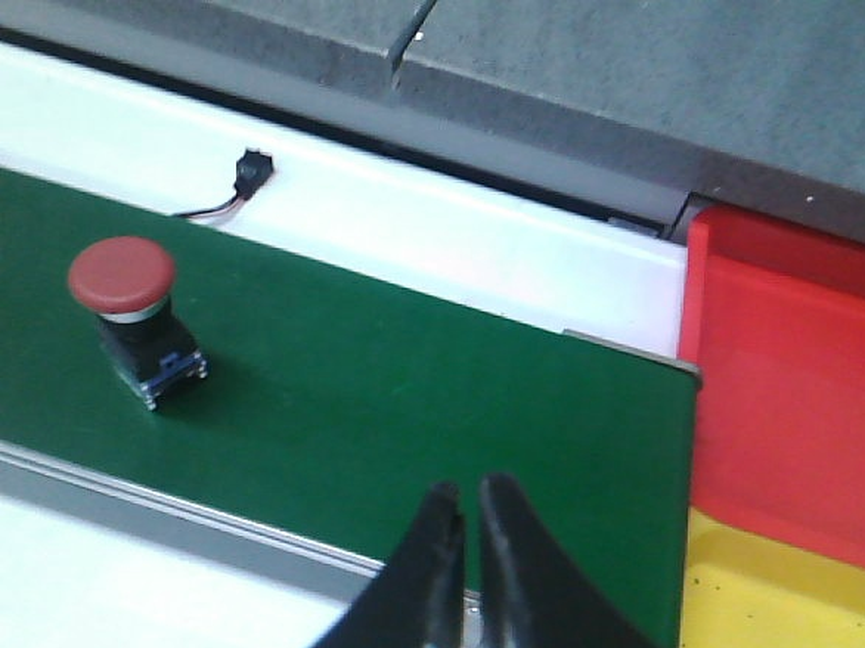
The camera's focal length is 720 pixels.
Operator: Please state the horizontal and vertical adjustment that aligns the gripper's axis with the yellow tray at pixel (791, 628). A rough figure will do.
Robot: right 6 in / down 8 in
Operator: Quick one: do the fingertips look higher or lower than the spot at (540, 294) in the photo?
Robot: lower
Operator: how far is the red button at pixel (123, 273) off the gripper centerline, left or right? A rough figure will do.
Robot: left 5 in
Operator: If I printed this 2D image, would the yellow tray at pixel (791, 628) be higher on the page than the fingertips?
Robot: no
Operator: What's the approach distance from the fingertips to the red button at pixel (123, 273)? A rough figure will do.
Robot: 7 in
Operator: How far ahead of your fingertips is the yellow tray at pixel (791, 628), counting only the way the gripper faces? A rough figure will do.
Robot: 8 in
